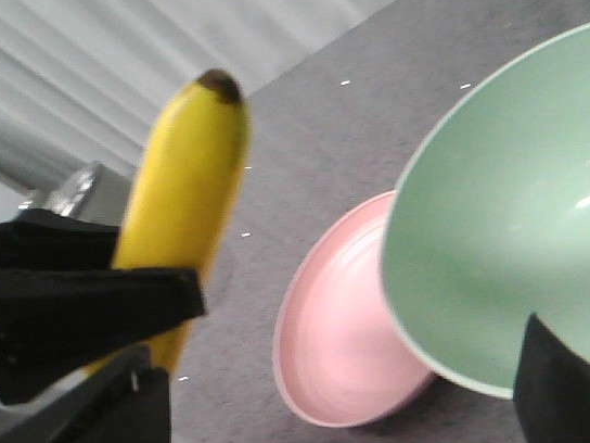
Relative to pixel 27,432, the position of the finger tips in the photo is higher.
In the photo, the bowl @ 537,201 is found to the right of the gripper.
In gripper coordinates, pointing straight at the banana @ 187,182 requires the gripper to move up.
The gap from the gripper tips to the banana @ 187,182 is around 10 centimeters.
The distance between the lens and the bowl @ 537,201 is 33 centimeters.
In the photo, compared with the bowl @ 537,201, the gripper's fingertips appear lower.
